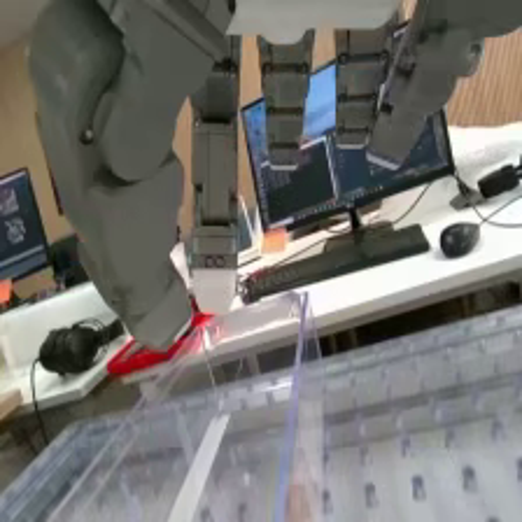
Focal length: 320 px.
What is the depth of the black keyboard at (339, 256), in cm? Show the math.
Real size ≈ 45.8 cm
Edges: (246, 283), (423, 233)
Apparent size = √((423 − 246)² + (283 − 233)²) = 184 px
Distance from the camera = focal length × real size ÷ apparent size = 320 × 45.8 ÷ 184 = 79.7 cm
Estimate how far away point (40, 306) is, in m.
1.044
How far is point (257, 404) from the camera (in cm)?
28.3
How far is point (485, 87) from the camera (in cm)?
211.9
